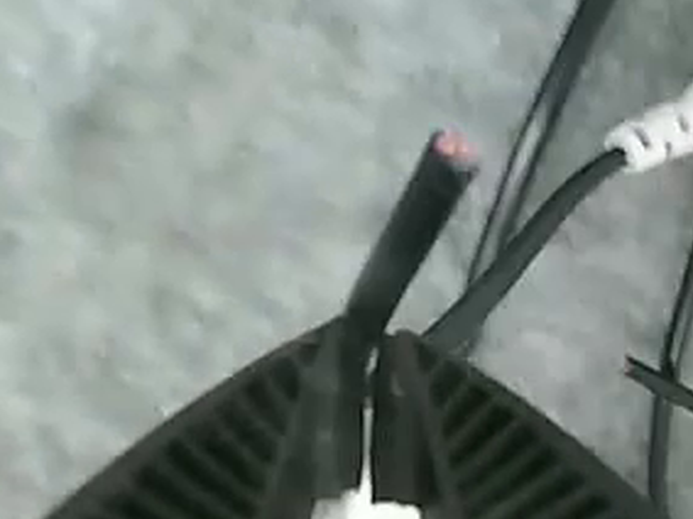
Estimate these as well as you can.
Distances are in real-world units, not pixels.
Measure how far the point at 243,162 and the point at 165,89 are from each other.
1.9cm

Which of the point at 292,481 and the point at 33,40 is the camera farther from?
The point at 33,40

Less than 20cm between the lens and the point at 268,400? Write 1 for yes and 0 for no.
1

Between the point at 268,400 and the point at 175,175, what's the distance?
9.8cm

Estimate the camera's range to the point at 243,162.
20.6cm

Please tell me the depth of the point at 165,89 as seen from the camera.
20.1cm

